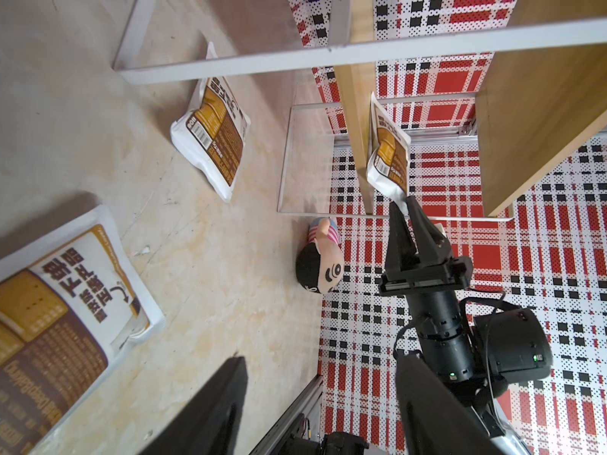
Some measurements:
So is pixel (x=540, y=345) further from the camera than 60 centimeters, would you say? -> No
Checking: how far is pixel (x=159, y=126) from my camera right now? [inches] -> Somewhere near 8.7 inches.
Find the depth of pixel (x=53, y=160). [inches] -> 6.2 inches, roughly.
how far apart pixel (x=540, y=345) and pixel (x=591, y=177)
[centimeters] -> 77.1 centimeters
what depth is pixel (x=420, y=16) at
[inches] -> The camera is 19.9 inches from pixel (x=420, y=16).
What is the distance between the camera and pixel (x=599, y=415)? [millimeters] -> Roughly 578 millimeters from the viewpoint.
